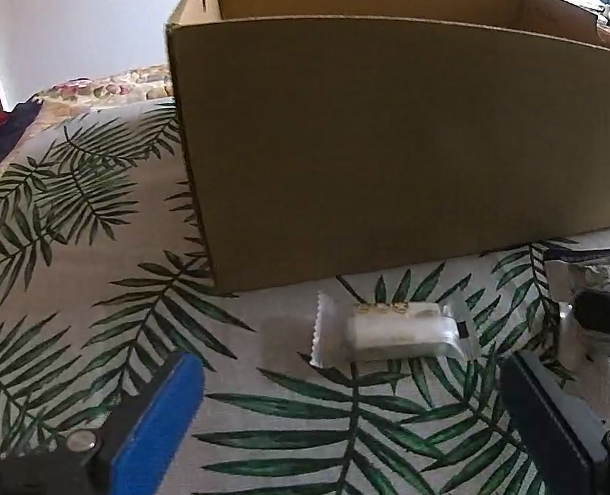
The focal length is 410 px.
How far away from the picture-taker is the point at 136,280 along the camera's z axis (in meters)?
0.196

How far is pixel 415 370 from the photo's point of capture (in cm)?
16.0

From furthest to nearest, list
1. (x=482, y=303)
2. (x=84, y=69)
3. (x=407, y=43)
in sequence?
(x=84, y=69) → (x=482, y=303) → (x=407, y=43)

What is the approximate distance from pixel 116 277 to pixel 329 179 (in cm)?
12.3

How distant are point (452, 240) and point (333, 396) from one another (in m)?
0.096

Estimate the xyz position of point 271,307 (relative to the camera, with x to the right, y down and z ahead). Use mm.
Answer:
(-15, 27, 185)

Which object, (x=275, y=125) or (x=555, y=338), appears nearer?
(x=275, y=125)

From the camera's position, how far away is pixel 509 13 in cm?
32.1

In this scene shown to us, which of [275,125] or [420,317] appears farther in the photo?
[420,317]

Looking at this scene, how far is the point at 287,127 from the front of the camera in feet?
0.434

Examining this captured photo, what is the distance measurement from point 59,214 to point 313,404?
0.201 m

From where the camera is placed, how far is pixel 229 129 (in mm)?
129

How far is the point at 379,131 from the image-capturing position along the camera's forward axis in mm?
139

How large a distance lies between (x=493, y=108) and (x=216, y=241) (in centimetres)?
12.1

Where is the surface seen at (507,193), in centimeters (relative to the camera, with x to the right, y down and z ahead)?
(9.5, -2.5, 17.7)

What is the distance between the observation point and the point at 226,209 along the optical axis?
15.3 centimetres

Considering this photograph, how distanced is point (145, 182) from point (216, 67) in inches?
6.45

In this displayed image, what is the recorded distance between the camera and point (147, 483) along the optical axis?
0.075 m

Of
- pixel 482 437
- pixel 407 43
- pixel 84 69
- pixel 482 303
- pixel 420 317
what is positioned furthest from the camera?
pixel 84 69

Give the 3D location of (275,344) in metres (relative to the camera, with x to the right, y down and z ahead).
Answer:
(-0.013, 0.041, 0.171)

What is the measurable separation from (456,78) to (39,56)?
7.158 feet

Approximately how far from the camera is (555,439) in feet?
0.229

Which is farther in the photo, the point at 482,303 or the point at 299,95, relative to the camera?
the point at 482,303
